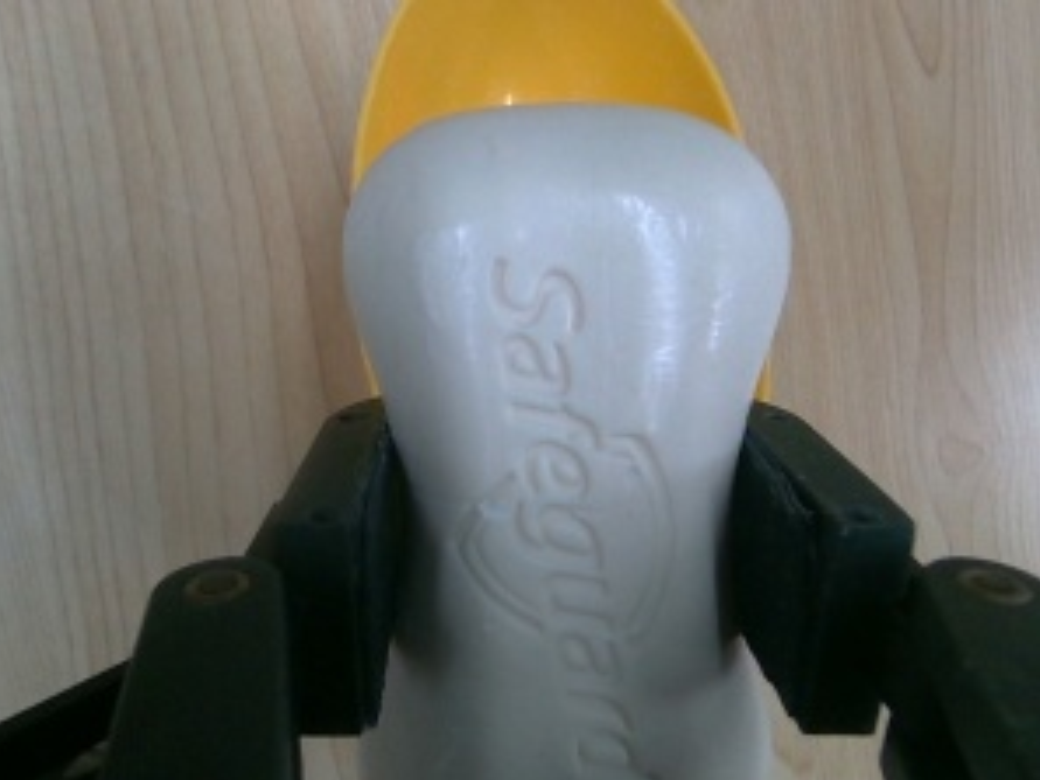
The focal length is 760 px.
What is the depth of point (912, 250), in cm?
20.4
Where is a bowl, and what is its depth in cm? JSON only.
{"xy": [544, 61], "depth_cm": 18.7}
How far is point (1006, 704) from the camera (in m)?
0.054
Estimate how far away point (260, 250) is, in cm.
17.7
